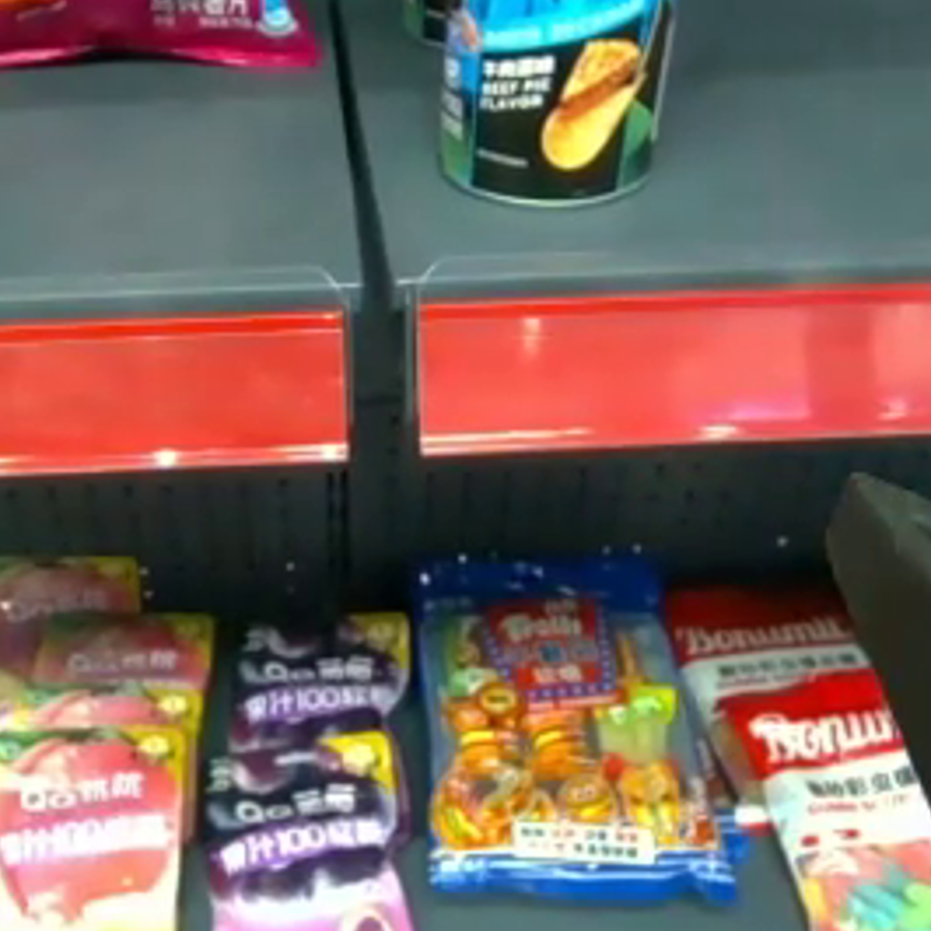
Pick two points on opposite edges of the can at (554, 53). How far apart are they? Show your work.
Real size ≈ 6.1 cm
Opposite edges: (448, 44), (664, 63)
Size in the image = √((664 − 448)² + (63 − 44)²) = 217 px
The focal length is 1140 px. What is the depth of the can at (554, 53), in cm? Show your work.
Depth = focal length × real size / size in the image = 1140 × 6.1 / 217 = 32.0 cm
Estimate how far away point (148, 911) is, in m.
0.602
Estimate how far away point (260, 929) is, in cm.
59.6
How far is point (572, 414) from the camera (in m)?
0.301
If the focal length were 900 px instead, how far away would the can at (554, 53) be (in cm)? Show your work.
Depth = focal length × real size / size in the image = 900 × 6.1 / 217 = 25.3 cm
